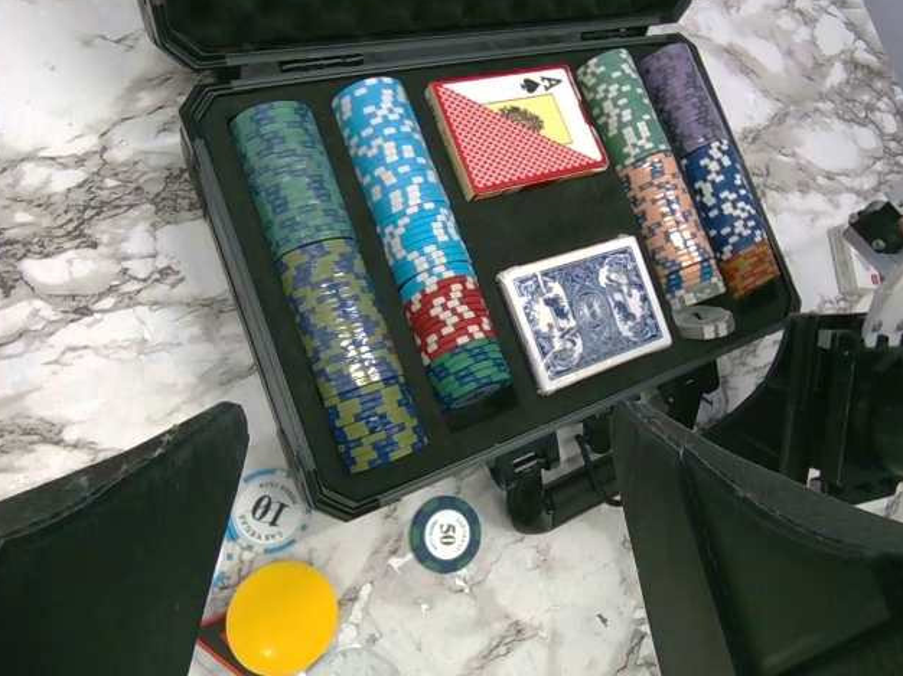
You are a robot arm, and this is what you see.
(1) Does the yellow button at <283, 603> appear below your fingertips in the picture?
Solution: yes
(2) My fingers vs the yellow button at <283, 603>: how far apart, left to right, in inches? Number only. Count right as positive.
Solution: -2.9
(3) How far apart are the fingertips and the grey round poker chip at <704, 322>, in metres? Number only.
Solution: 0.263
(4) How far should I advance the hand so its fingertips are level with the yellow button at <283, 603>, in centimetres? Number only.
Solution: 1.0
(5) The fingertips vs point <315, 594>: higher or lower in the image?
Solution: higher
